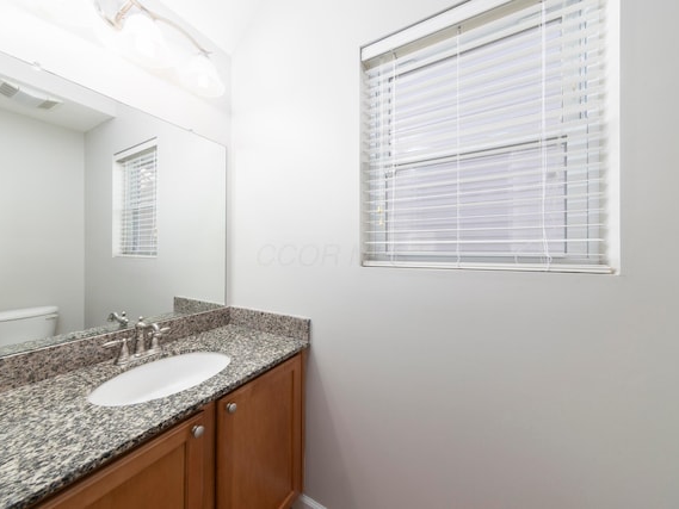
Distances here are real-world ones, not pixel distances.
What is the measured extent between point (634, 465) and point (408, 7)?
1674 millimetres

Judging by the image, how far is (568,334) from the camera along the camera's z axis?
0.85 meters

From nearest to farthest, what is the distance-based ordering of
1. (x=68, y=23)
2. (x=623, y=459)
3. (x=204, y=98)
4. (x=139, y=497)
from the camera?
(x=139, y=497) → (x=623, y=459) → (x=68, y=23) → (x=204, y=98)

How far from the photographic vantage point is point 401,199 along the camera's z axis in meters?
1.17

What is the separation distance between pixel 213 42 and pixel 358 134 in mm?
1022

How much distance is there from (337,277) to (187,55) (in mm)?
1316

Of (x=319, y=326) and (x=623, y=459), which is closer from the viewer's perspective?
(x=623, y=459)

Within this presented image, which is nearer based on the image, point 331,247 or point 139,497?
point 139,497

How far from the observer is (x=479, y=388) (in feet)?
3.18

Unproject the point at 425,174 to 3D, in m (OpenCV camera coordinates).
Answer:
(0.35, -0.33, 1.13)

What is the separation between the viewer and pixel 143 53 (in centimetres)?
108

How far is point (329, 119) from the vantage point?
4.02 feet

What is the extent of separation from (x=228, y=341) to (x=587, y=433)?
1.37m

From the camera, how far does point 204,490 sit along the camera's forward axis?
827 millimetres

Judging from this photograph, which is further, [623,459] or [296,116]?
[296,116]

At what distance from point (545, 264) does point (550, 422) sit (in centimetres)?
50

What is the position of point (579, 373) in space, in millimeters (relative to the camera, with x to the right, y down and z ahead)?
(720, 359, 840)

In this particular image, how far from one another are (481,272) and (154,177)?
1.46m

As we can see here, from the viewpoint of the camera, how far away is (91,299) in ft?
3.41

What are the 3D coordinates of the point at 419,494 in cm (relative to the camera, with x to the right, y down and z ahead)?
(31, 94, 108)

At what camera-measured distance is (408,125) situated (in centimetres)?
116

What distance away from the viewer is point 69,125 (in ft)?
3.18

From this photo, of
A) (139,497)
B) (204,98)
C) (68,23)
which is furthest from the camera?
(204,98)
